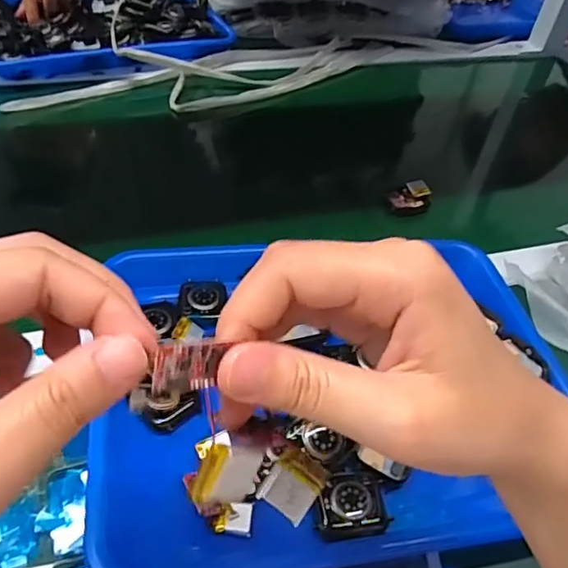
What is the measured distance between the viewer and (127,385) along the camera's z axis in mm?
150

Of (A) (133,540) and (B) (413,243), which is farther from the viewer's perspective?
(A) (133,540)

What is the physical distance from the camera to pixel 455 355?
16.7 cm

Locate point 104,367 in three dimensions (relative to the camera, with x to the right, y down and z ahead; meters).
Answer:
(-0.047, 0.022, 0.147)

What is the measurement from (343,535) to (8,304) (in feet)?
0.814

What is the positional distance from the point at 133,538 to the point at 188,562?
0.106 feet

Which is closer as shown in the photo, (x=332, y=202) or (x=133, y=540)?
(x=133, y=540)

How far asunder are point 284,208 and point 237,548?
730 mm

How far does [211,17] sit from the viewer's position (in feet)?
2.567

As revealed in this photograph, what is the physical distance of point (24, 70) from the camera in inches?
26.19

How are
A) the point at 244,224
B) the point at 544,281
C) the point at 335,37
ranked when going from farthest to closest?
the point at 244,224 → the point at 335,37 → the point at 544,281

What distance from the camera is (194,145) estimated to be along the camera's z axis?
903 mm

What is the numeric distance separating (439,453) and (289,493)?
64 millimetres

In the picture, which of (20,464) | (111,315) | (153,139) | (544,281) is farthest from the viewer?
(153,139)

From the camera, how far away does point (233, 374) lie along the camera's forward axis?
0.516ft

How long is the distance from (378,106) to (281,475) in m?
0.835

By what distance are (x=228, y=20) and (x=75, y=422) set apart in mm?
777

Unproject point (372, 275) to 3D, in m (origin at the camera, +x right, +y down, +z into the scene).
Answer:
(0.026, -0.002, 0.165)

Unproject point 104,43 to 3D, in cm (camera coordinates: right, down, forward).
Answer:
(-22.4, -30.0, 68.7)

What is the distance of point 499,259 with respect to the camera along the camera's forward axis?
487mm

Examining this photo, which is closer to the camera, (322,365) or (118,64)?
(322,365)

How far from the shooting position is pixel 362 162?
992 mm

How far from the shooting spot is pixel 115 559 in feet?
0.928
